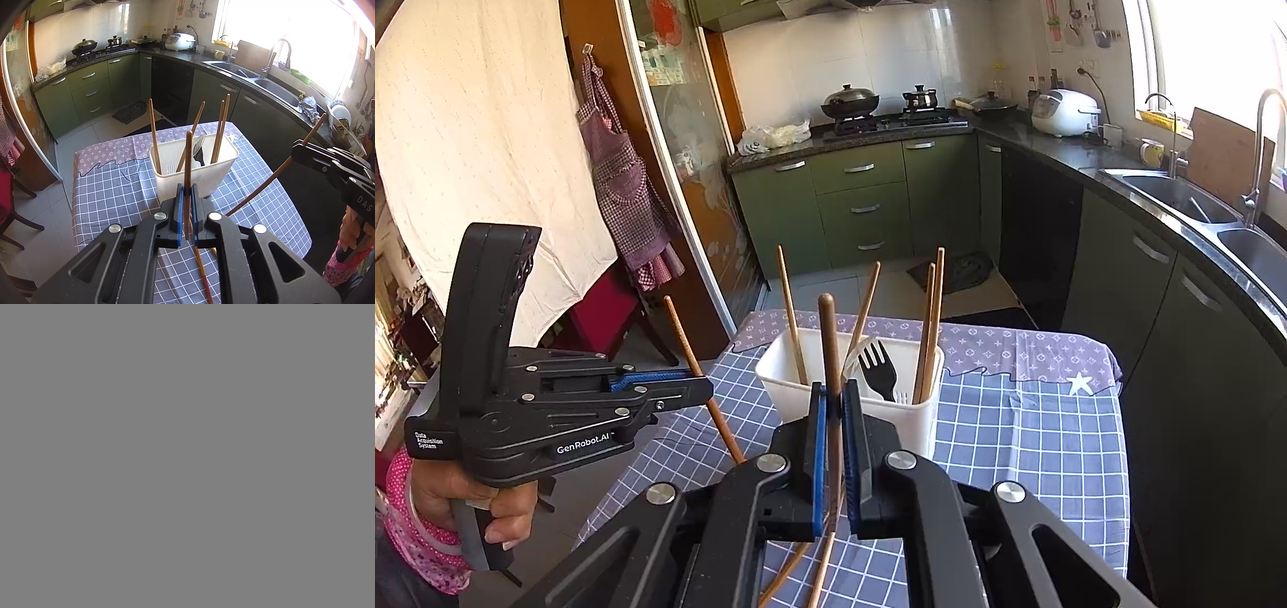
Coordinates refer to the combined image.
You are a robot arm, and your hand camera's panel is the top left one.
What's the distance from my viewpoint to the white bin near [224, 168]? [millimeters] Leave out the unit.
244

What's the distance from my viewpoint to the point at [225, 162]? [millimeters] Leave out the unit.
224

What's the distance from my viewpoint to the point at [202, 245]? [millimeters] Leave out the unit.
67

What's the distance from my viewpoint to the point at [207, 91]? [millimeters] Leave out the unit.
989

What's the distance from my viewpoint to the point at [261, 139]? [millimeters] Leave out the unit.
852

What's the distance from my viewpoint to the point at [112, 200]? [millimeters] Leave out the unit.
307

